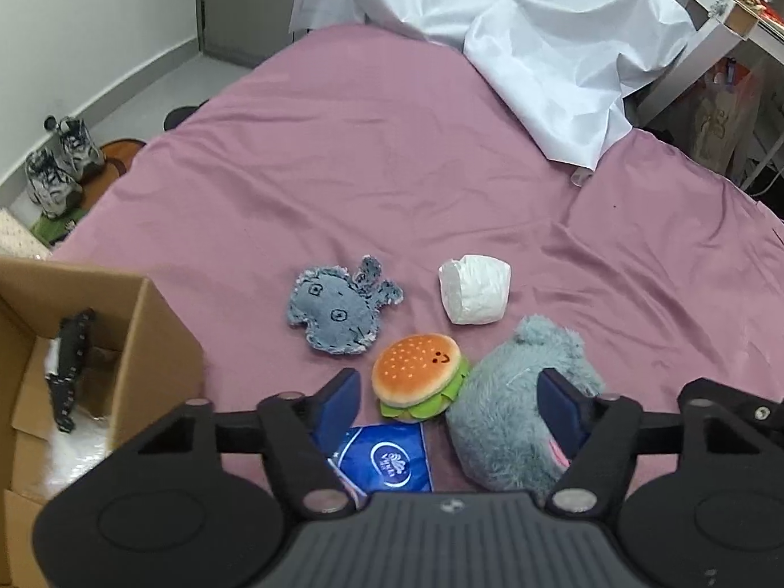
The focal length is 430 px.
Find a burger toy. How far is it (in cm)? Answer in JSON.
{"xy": [419, 374], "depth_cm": 21.5}
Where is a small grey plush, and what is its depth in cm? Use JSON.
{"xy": [336, 307], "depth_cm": 24.6}
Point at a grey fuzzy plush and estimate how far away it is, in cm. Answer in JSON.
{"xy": [498, 431], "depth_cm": 18.1}
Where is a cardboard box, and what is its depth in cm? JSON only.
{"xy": [146, 366], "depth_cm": 14.2}
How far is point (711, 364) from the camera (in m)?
0.29
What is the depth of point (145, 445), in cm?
6.6
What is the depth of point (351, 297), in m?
0.26
